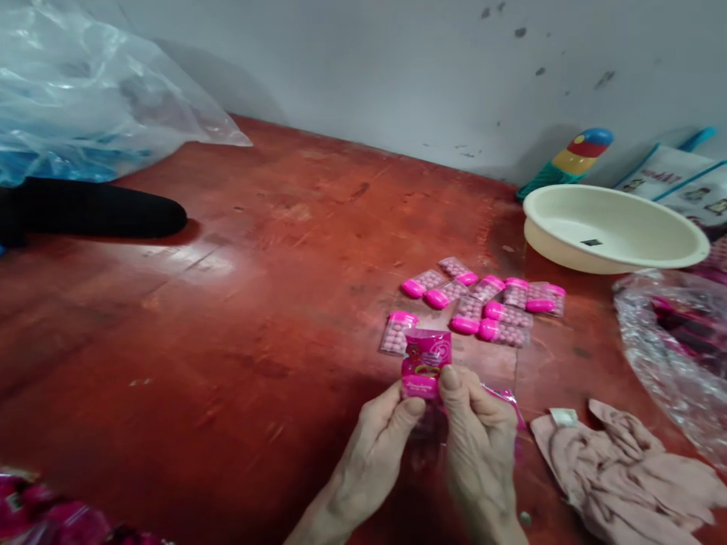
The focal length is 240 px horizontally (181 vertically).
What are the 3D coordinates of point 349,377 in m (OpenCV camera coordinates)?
(-0.014, 0.165, 0.287)

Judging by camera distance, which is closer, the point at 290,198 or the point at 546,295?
the point at 546,295

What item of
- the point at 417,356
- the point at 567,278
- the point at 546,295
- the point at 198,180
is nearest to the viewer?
the point at 417,356

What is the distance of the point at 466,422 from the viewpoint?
0.166 meters

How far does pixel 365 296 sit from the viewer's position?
0.362m

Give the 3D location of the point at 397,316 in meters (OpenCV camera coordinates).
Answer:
(0.051, 0.083, 0.336)

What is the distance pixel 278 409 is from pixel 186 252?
32.8cm

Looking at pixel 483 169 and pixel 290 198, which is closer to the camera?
pixel 290 198

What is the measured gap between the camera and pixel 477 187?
605 mm

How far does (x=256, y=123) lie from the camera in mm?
777

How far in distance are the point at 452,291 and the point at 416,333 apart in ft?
0.654

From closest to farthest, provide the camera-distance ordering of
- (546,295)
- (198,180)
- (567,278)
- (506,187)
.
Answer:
(546,295)
(567,278)
(198,180)
(506,187)

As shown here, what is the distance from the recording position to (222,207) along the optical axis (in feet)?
1.581

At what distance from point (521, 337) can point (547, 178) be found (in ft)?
1.589

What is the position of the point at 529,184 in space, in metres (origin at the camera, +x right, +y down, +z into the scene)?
(0.422, -0.297, 0.552)

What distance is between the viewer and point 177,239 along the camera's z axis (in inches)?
17.11

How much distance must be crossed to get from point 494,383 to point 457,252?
0.920 ft

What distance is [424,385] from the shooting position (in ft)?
0.622

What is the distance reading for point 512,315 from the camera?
1.121 ft

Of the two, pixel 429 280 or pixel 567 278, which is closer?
pixel 429 280

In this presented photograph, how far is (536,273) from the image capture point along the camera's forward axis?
0.416 meters

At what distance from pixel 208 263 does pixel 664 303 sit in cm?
72.9

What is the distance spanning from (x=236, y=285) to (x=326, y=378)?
212 millimetres
